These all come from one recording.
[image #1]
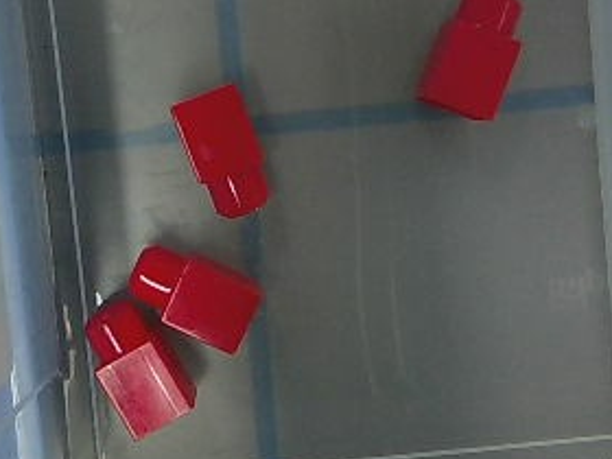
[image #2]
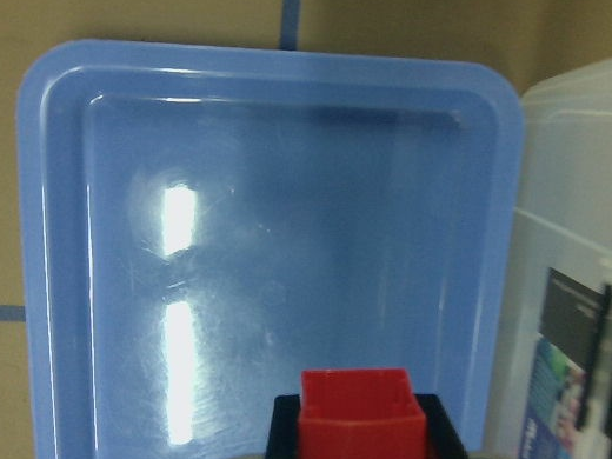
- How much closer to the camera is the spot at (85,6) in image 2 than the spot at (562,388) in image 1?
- 216 mm.
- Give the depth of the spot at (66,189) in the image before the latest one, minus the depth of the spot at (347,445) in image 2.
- 347 mm.
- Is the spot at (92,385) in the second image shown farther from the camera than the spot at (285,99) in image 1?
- No.
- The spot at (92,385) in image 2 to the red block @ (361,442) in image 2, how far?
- 249 mm.
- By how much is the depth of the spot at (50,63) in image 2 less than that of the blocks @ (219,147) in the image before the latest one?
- 177 mm.
